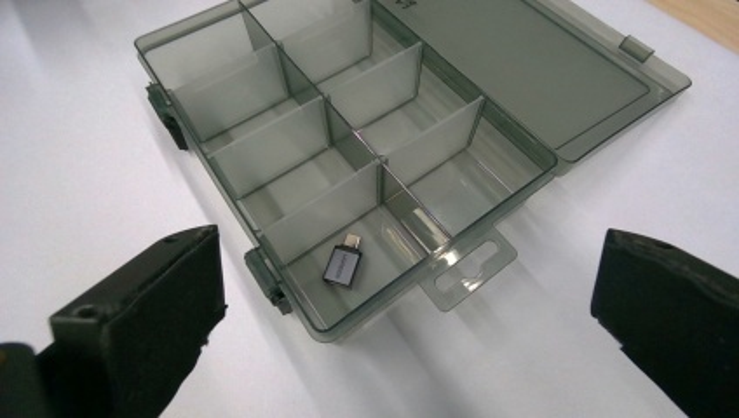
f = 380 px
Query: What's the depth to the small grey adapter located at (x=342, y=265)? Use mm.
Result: The camera is 184 mm from the small grey adapter located at (x=342, y=265).
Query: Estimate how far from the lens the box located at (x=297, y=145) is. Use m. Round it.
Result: Around 0.20 m.
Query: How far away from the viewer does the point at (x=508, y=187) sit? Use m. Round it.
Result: About 0.21 m from the camera.
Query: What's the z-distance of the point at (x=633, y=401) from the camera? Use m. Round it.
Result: I'd say 0.16 m.
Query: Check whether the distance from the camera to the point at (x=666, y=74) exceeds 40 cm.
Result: No
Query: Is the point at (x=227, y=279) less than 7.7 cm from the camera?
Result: No
